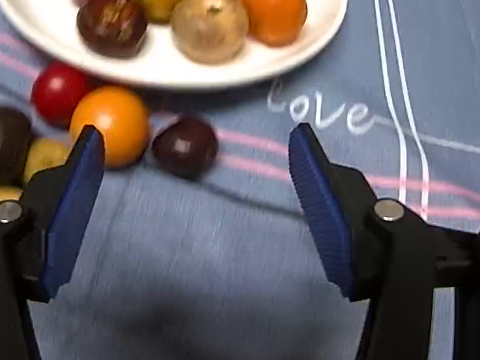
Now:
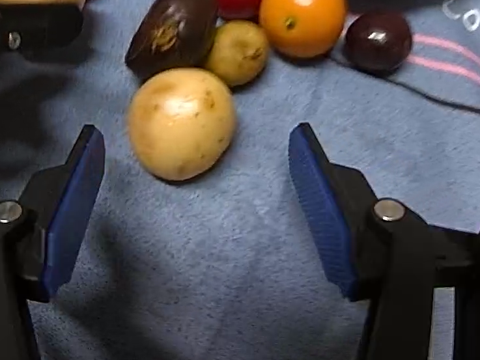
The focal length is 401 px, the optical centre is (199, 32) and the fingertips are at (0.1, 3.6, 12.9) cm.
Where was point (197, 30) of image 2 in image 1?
[6, 157]
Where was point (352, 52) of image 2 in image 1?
[160, 159]
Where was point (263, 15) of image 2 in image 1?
[72, 132]
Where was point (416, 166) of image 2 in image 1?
[212, 266]
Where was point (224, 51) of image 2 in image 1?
[33, 169]
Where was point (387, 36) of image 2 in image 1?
[191, 146]
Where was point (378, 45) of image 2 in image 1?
[179, 156]
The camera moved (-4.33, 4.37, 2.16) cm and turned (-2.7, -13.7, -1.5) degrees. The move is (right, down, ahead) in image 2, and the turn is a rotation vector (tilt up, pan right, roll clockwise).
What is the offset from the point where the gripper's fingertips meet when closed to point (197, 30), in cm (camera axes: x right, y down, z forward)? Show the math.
Match in image 1: (6, 157)
Lens distortion: too large to triangulate
Estimated depth ≈ 13.9 cm
Right of the camera = (x - centre x) · depth / focal length = (197 - 199) · 13.9 / 401 = -0.1 cm
Down from the camera = (y - centre y) · depth / focal length = (30 - 32) · 13.9 / 401 = -0.1 cm
Offset = (right, down, depth) - fingertips = (-0.1, -0.1, 13.9) - (0.1, 3.6, 12.9) = (-0.2, -3.7, 1.0) cm
If I closed now, would that point be between the fingertips? no
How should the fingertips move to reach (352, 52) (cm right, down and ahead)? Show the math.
Match in image 1: (160, 159)
Lens distortion: too large to triangulate
Estimated depth ≈ 16.3 cm
Right of the camera ≈ 6.6 cm
Down from the camera ≈ 0.9 cm
Offset = (right, down, depth) - fingertips = (6.6, 0.9, 16.3) - (0.1, 3.6, 12.9) = (6.5, -2.7, 3.4) cm
If I closed now, would that point be between the fingertips? no
